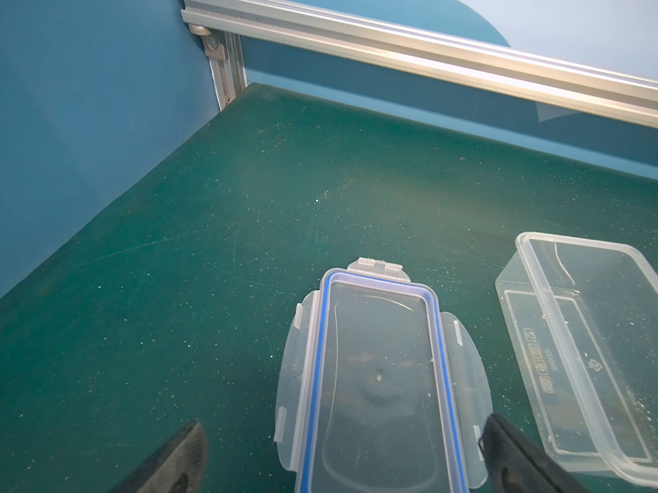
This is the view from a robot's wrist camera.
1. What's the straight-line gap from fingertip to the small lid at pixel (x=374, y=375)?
7.6 centimeters.
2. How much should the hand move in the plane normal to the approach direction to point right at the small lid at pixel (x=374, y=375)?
2.0 centimeters right; 4.2 centimeters down.
